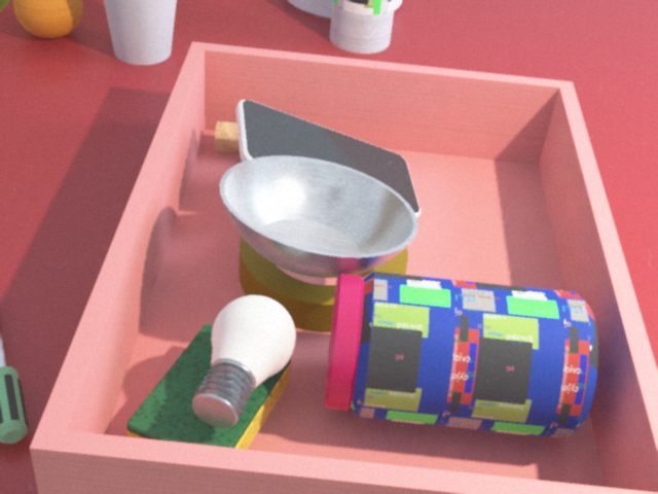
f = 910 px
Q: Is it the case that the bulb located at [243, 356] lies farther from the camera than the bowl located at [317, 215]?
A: No
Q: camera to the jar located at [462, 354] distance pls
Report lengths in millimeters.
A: 477
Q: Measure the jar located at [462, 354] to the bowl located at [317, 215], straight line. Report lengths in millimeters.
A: 164
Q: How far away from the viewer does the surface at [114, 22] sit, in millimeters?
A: 810
